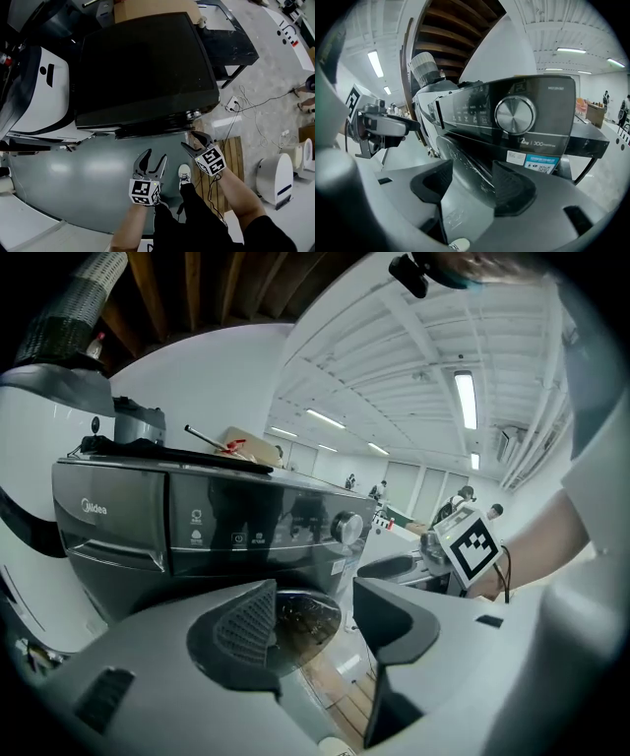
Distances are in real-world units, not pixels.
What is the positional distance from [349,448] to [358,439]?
0.816 m

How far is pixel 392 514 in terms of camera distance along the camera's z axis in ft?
16.467

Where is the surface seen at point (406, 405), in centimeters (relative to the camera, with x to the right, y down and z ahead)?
(178.6, -193.3, 227.8)

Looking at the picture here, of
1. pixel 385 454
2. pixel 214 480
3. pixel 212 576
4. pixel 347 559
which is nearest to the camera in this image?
pixel 214 480

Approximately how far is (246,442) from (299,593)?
1.486 m

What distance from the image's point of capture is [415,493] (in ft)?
16.021

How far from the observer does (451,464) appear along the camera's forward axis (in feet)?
12.529

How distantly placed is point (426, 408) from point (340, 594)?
332.0cm

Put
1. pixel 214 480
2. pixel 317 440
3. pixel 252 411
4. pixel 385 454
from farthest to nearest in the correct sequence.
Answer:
1. pixel 317 440
2. pixel 385 454
3. pixel 252 411
4. pixel 214 480

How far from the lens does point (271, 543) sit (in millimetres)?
203

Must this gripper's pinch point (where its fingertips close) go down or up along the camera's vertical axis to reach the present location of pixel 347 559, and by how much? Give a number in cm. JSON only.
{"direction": "down", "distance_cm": 7.1}

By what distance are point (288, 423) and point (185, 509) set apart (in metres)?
5.770

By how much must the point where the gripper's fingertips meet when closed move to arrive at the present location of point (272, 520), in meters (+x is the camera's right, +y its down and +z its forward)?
(-0.064, -0.034, 0.087)

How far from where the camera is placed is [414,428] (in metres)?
3.012

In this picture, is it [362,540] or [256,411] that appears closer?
[362,540]

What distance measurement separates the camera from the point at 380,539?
2.504 metres

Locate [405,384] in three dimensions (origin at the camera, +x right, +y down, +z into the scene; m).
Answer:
(1.430, -1.904, 1.716)

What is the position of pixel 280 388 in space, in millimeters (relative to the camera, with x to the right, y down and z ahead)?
(-791, -2714, 2854)

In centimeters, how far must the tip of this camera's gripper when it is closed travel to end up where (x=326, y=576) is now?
21.0

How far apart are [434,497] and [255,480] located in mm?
6069

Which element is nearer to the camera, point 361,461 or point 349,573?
point 349,573

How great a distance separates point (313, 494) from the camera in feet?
0.735

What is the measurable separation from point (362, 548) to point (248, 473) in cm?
31.3

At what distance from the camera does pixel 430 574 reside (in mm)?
145

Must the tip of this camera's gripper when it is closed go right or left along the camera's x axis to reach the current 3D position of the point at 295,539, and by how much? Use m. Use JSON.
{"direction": "left", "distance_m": 0.038}

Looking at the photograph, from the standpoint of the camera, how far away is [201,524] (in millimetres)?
149

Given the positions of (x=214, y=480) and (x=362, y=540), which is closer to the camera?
(x=214, y=480)
